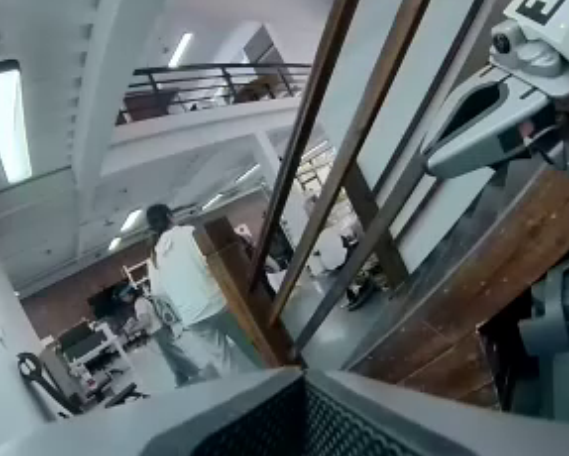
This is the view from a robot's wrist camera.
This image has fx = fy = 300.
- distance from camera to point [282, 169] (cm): 102.2
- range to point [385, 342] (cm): 114.1
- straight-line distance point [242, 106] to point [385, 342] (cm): 395.8
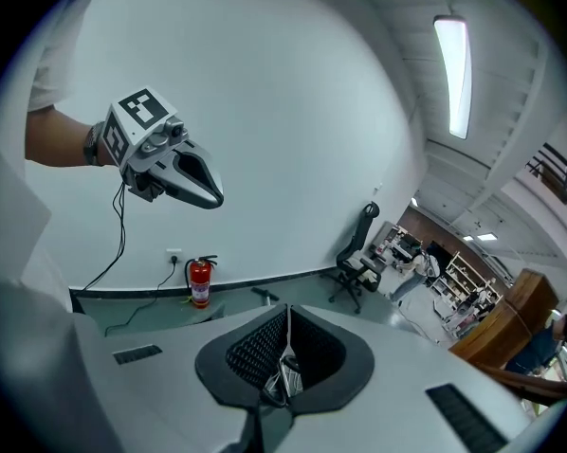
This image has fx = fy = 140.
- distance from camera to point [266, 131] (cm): 64.6
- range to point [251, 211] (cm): 86.8
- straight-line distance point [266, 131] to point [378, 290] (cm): 278.0
